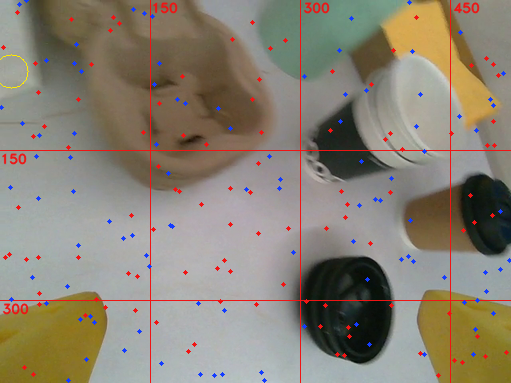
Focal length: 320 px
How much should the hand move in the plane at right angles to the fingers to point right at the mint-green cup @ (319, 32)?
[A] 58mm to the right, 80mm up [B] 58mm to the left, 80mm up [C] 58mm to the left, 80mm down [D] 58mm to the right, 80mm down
A
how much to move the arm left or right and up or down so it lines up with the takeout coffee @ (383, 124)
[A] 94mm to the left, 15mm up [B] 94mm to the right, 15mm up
B
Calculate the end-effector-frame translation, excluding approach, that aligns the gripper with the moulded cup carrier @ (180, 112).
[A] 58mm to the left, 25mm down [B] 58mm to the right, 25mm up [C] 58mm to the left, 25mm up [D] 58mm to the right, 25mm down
C
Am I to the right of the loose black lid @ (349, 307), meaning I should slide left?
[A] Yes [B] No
B
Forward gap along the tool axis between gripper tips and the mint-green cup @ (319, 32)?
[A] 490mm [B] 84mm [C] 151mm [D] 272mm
D
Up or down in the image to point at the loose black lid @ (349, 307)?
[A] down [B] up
A
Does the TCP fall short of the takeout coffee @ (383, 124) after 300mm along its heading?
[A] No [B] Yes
A
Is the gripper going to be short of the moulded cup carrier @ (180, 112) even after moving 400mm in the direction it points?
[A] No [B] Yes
A
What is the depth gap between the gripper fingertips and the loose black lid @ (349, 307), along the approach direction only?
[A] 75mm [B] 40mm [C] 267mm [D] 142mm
D
